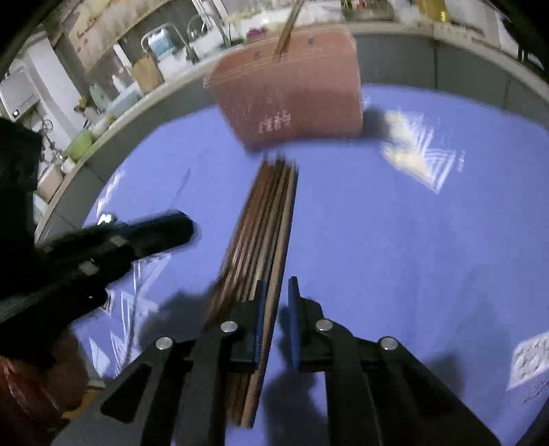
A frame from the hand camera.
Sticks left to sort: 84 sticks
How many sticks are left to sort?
There are 84 sticks left to sort.
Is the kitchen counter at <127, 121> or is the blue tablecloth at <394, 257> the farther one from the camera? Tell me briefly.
Probably the kitchen counter.
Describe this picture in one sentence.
A black gripper reaches over a table where several thin sticks lie side by side near a basket, with a kitchen counter and sink behind.
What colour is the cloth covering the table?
The cloth is blue with some white patterns.
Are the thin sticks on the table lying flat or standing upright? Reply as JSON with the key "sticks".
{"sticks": "lying flat"}
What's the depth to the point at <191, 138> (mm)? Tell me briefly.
The point at <191, 138> sits about 355mm away.
